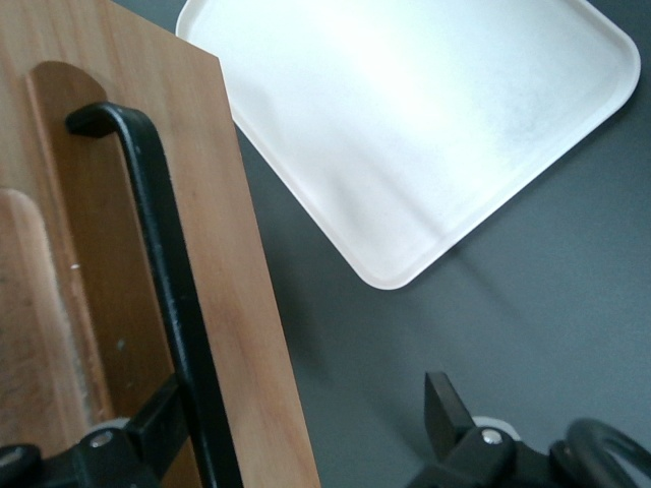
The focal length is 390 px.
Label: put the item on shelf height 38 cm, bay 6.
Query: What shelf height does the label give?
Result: 38 cm
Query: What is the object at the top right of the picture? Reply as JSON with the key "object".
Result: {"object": "white tray"}
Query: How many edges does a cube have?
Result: A cube has 12 edges.
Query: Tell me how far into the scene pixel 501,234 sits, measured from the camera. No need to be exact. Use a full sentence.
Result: Measured from the camera, pixel 501,234 is 32 cm away.
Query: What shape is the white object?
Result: It is a rectangle with rounded corners.
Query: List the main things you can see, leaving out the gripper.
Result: Wooden panel, black handle, white tray, grey surface
